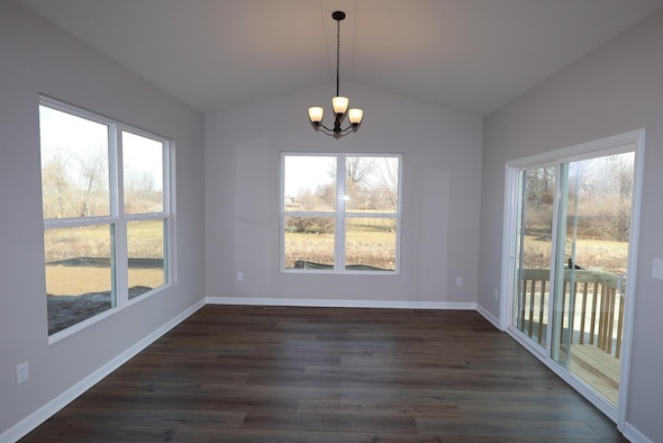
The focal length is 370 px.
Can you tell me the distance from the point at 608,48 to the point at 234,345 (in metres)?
4.08

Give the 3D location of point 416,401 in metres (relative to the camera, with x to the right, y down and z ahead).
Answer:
(0.64, 1.36, 2.76)

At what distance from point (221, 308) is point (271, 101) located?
2933 mm

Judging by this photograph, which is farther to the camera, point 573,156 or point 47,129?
point 573,156

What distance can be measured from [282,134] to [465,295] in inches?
135

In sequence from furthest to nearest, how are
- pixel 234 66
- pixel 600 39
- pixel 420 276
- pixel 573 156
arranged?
pixel 420 276 → pixel 234 66 → pixel 573 156 → pixel 600 39

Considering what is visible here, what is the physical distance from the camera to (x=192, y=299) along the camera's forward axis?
490 cm

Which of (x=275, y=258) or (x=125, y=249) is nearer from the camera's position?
(x=125, y=249)

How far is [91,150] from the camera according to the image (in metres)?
3.04

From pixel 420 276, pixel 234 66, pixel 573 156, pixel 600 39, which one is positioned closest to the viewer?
pixel 600 39

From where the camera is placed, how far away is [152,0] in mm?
2499

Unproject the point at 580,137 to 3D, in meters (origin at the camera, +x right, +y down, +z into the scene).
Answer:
(1.99, -0.67, 2.88)

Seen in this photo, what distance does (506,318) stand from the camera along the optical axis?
429 cm

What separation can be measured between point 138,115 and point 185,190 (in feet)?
4.10

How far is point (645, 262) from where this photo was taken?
7.35 feet

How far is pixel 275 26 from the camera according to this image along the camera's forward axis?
10.4 ft

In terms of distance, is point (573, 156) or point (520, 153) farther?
point (520, 153)

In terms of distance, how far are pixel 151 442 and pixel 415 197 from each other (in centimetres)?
399

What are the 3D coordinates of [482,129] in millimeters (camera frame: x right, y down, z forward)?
(2092, -1267, 5005)

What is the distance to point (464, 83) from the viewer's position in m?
4.01

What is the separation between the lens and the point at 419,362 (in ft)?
11.3

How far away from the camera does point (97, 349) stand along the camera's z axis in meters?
3.06

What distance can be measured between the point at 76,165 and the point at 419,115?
3979 mm
